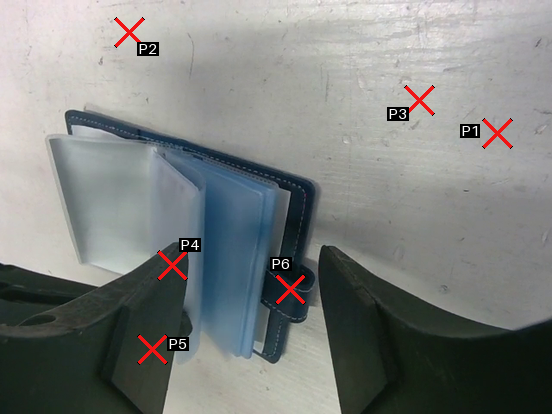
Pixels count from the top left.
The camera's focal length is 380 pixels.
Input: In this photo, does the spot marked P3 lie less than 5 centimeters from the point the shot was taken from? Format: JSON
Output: {"estimate": false}
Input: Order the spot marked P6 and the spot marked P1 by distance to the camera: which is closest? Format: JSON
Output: {"estimate": "spot marked P1"}
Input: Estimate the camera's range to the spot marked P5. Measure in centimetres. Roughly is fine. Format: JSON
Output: {"estimate_cm": 10}
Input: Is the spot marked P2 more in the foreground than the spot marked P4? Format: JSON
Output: {"estimate": false}
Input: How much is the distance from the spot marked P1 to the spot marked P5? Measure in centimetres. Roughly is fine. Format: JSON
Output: {"estimate_cm": 12}
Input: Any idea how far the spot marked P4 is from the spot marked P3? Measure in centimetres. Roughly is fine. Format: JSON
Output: {"estimate_cm": 10}
